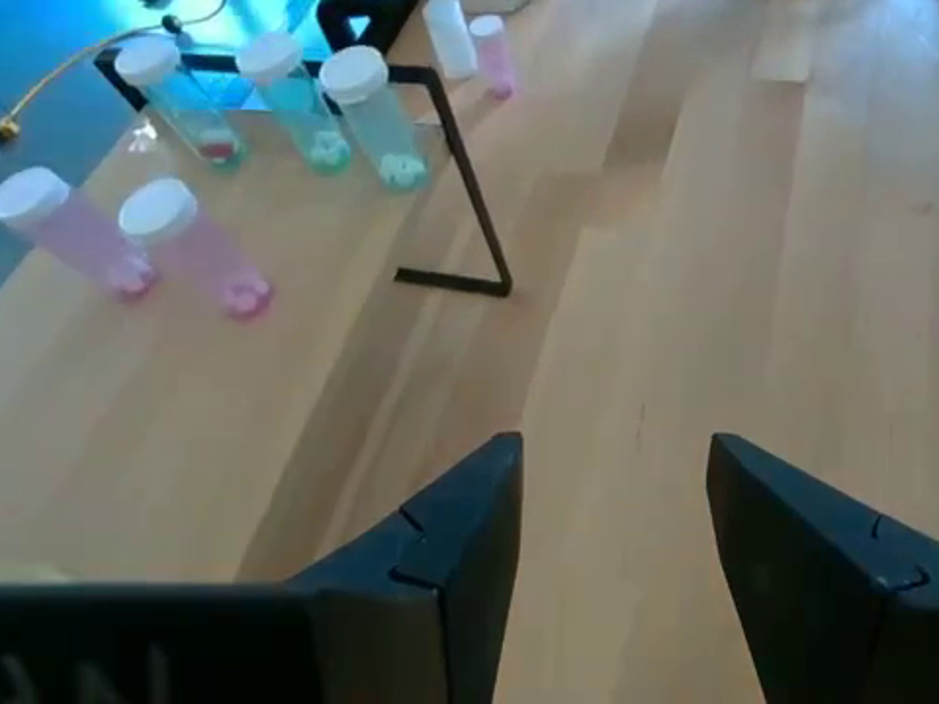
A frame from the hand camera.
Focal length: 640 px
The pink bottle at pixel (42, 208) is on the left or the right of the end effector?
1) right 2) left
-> 2
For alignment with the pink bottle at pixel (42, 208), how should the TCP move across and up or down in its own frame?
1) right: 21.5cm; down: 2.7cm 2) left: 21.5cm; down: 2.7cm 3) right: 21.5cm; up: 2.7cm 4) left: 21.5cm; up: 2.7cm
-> 4
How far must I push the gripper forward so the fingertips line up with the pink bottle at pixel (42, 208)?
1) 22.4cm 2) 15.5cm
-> 2
